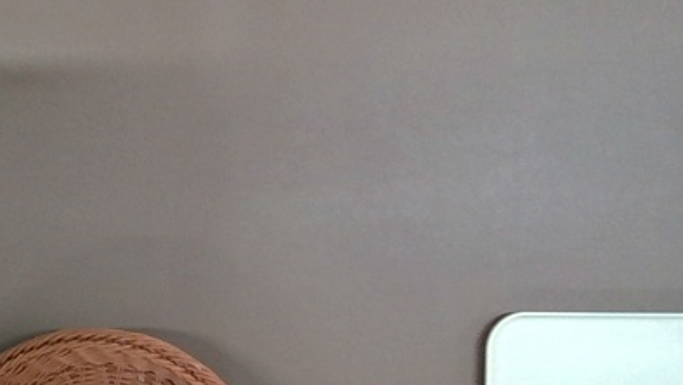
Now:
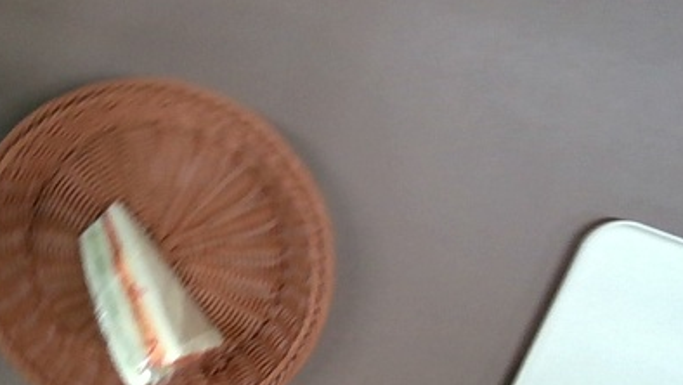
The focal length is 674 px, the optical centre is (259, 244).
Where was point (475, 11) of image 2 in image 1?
[312, 184]
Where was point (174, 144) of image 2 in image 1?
[91, 380]
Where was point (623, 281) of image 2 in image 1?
[538, 367]
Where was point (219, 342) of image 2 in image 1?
out of view
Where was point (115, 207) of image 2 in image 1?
out of view
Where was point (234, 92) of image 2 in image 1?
[132, 317]
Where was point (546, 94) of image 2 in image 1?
[400, 230]
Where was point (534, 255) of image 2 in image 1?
[449, 371]
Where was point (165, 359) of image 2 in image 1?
out of view
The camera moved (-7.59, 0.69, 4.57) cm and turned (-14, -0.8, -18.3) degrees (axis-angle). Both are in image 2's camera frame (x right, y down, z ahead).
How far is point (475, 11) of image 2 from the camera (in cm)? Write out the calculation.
In image 1: (312, 184)
Lens distortion: small
Corrected for the turn = (312, 184) rotated by (14, 0.8, 18.3) degrees = (368, 36)
Disparity in x = 368 − 475 = -107 px
Pixels from centre = 368 − 259 = 109 px
Depth = (focal length × move right − pixels from centre × move ahead) / disparity = (674 × (-7.59) − 109 × 4.57) / (-107) = (-5115.66 − 498.13) / (-107) = -5613.79 / (-107) = 52.5 cm
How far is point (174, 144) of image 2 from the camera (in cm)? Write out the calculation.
In image 1: (91, 380)
Lens distortion: small
Corrected for the turn = (91, 380) rotated by (14, 0.8, 18.3) degrees = (95, 159)
Disparity in x = 95 − 174 = -79 px
Pixels from centre = 95 − 259 = -164 px
Depth = (focal length × move right − pixels from centre × move ahead) / disparity = (674 × (-7.59) − (-164) × 4.57) / (-79) = (-5115.66 − (-749.48)) / (-79) = -4366.18 / (-79) = 55.3 cm
